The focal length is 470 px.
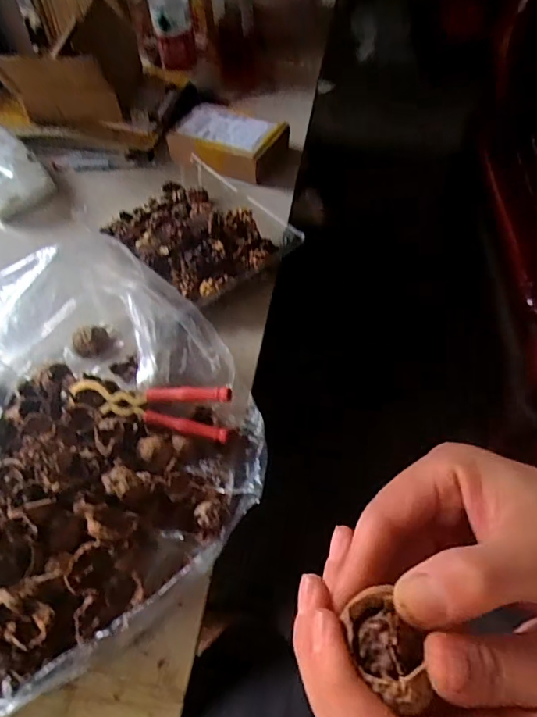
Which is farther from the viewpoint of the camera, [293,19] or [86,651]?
[293,19]

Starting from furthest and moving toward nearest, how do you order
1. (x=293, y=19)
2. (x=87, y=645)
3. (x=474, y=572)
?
(x=293, y=19) → (x=87, y=645) → (x=474, y=572)

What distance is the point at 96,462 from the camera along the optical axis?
0.390 metres

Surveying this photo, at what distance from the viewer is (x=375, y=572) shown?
181 mm

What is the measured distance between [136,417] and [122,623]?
0.167 meters

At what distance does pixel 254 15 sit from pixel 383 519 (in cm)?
81.1

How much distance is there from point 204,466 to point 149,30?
67.2cm

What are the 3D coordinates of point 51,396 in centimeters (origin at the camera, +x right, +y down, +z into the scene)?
(-20.3, 3.5, 44.3)

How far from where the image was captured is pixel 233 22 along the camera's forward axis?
76.3 cm

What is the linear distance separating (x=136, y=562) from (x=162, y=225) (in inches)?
14.37

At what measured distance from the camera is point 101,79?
608 millimetres

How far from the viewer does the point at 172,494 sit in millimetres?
387

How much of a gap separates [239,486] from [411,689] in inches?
10.34

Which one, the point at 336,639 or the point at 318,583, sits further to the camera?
the point at 318,583

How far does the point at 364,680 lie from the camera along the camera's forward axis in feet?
0.494

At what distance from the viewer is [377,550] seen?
186 millimetres

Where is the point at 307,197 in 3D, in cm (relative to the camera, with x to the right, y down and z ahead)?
(9.2, -37.3, 109.8)

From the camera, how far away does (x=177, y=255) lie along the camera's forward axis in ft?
1.688

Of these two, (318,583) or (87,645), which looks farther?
(87,645)

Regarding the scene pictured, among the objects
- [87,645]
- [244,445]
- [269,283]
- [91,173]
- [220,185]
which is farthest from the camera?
[91,173]

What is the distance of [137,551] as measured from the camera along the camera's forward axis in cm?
35.6

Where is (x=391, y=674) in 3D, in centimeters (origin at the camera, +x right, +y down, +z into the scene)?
(3.9, 10.1, 15.1)

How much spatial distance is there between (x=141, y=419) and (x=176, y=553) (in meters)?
0.122
